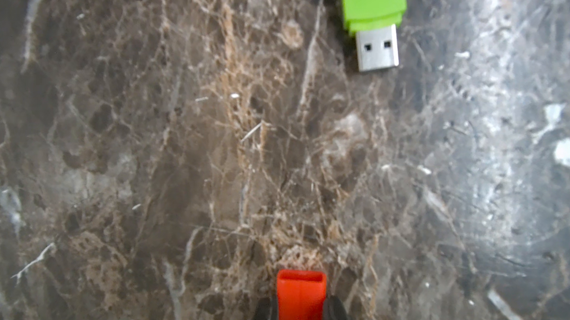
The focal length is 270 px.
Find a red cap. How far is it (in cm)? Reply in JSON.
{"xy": [301, 299], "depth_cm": 9.1}
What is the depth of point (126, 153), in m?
0.10
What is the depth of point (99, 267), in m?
0.11
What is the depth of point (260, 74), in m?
0.10
